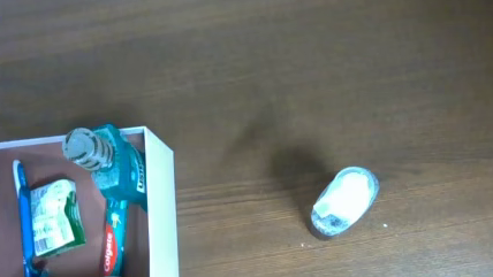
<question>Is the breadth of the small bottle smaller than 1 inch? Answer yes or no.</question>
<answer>No.</answer>
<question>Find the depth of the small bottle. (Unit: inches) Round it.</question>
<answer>Close to 13 inches.</answer>
